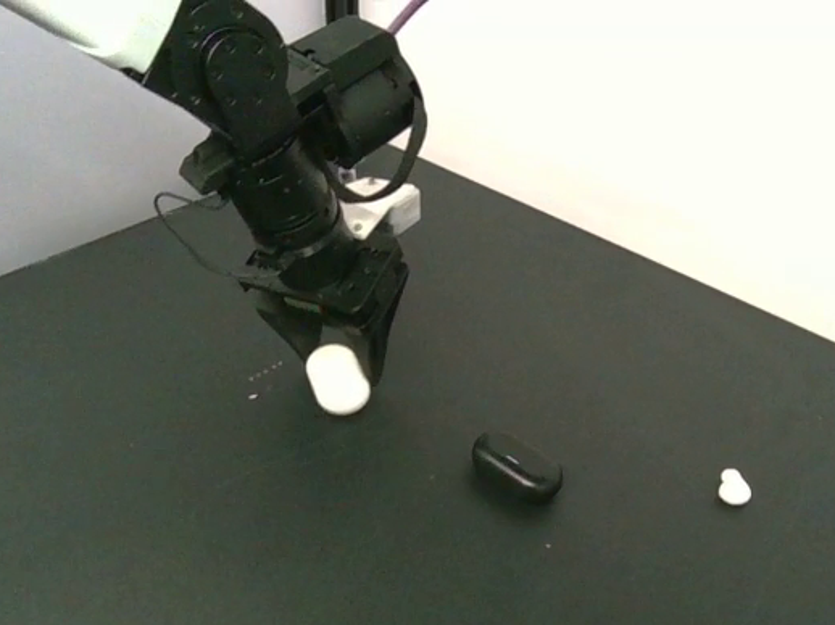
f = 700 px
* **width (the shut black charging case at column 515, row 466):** 3.5 centimeters.
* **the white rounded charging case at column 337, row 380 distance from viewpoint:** 49.5 centimeters.
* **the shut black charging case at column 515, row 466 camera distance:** 46.4 centimeters.
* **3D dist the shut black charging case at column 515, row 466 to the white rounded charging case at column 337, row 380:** 14.0 centimeters.
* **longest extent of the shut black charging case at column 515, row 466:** 6.4 centimeters.
